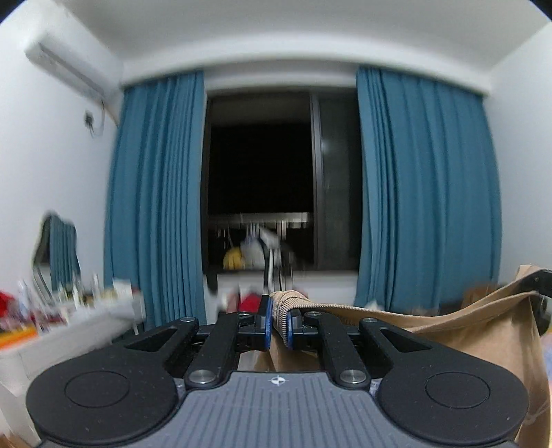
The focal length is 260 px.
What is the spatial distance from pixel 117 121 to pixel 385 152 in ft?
6.751

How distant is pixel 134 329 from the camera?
1517mm

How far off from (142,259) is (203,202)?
0.624 metres

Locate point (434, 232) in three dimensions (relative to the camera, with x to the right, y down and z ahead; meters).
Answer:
(1.080, -0.059, 1.557)

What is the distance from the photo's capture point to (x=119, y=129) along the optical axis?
1638mm

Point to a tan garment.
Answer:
(476,321)

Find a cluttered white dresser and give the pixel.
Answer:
(62, 321)

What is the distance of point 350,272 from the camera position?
1689mm

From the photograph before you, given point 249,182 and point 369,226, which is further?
point 249,182

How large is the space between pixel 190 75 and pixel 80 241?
145.9 cm

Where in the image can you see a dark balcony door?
(262,179)

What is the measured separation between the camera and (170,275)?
5.447 feet

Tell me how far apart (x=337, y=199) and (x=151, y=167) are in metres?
1.375

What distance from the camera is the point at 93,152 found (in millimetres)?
1421

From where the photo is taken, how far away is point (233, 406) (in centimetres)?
5.0

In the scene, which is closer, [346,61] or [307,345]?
[307,345]

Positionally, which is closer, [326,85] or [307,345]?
[307,345]

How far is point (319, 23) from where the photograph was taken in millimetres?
1268

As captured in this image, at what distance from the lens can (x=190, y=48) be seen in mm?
1430

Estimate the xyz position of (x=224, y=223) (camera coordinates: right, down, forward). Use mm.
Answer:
(-434, -138, 2004)
